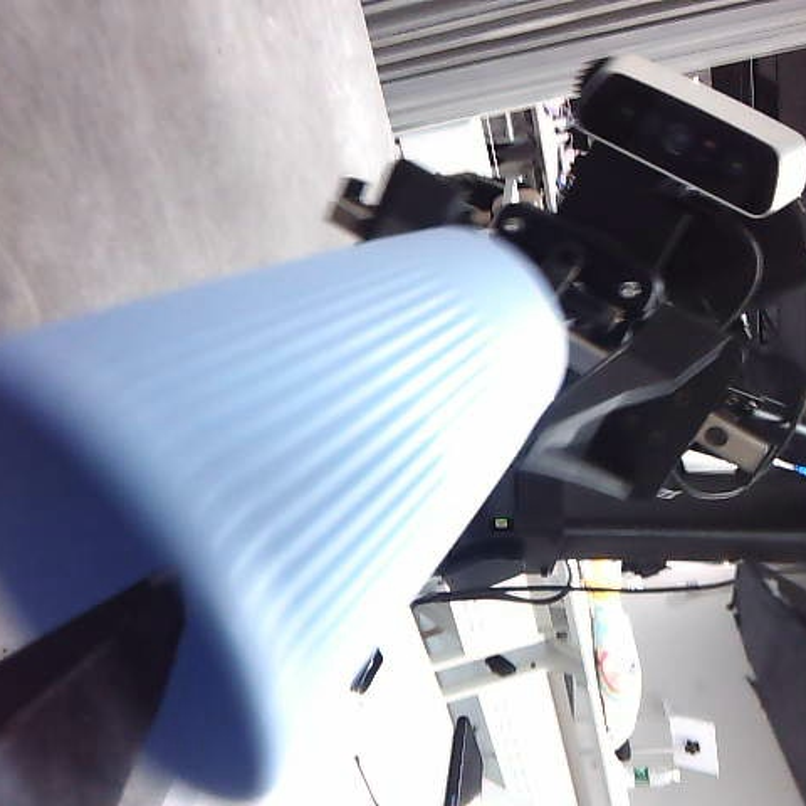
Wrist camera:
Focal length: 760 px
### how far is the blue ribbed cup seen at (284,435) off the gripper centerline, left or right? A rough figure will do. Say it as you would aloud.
one inch left

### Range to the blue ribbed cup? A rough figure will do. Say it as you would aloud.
five inches

